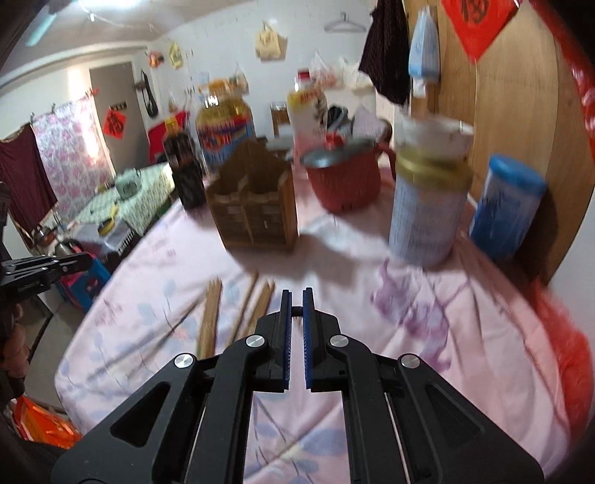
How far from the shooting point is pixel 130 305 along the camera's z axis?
337 millimetres

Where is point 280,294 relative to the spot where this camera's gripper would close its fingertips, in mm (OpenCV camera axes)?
(-28, 49, 216)

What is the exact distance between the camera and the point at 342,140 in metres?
0.44

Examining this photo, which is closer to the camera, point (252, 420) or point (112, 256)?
point (252, 420)

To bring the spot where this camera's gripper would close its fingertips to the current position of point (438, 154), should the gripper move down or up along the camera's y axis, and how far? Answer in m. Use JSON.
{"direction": "up", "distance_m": 0.151}

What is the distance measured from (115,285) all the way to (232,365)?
490 millimetres

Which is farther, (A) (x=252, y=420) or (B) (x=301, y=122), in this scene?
(B) (x=301, y=122)

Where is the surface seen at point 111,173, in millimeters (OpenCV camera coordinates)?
(-2152, -748, 1909)

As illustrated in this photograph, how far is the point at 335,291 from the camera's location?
33.8 cm

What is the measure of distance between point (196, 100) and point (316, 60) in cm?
150.2

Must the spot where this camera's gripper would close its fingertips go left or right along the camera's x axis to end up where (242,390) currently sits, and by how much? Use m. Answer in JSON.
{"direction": "left", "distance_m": 0.018}

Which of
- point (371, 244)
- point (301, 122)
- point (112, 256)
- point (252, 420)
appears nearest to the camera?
point (252, 420)

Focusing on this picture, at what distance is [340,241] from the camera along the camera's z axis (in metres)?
0.42

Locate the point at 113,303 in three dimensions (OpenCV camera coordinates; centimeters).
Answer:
(-37.5, 13.1, 33.8)

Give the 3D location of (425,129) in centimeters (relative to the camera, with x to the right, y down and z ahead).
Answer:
(16.5, -14.0, 23.8)

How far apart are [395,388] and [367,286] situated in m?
0.29

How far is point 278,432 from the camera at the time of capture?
0.602 ft

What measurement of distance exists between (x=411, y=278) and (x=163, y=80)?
3.32m

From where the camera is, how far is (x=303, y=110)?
19.52 inches

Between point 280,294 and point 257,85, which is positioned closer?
point 280,294

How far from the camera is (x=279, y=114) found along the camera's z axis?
2.30 meters

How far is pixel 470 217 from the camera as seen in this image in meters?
0.42

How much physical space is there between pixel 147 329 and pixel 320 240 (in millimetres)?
355

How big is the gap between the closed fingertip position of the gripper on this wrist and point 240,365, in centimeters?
6.6

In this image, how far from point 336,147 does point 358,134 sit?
0.72 m

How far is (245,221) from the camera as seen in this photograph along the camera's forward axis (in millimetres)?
390

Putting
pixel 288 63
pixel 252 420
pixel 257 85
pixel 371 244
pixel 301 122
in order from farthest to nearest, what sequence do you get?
1. pixel 257 85
2. pixel 288 63
3. pixel 301 122
4. pixel 371 244
5. pixel 252 420
